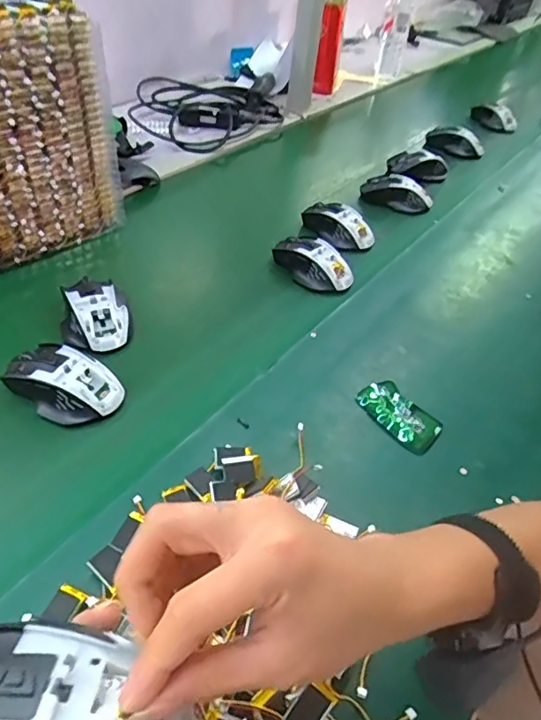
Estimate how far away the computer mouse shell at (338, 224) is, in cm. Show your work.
Edges: (308, 206), (372, 246)
Actual size ~ 11.1 cm
Size in the image = sqrt((372 - 308)**2 + (246 - 206)**2) = 75 px
Focal length ~ 540 px
Distance from the camera = focal length * actual size / size in the image = 540 * 11.1 / 75 = 79.9 cm
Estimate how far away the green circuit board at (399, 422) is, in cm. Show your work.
Edges: (365, 387), (433, 444)
Actual size ~ 8.8 cm
Size in the image = sqrt((433 - 365)**2 + (444 - 387)**2) = 89 px
Distance from the camera = focal length * actual size / size in the image = 540 * 8.8 / 89 = 53.4 cm
